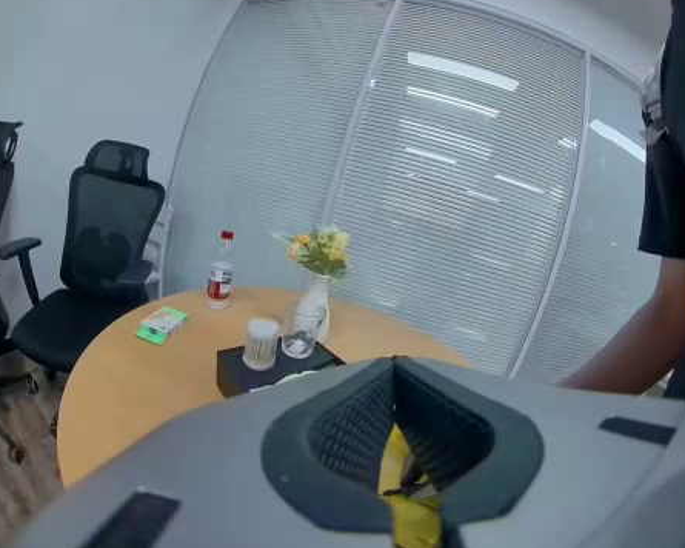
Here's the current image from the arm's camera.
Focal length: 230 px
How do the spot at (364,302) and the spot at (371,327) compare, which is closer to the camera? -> spot at (371,327)
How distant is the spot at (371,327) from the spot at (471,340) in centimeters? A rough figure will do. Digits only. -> 54
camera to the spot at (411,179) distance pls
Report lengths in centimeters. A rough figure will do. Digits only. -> 92
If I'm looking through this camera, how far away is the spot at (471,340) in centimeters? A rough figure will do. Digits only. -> 100
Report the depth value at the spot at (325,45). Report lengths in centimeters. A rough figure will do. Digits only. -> 89
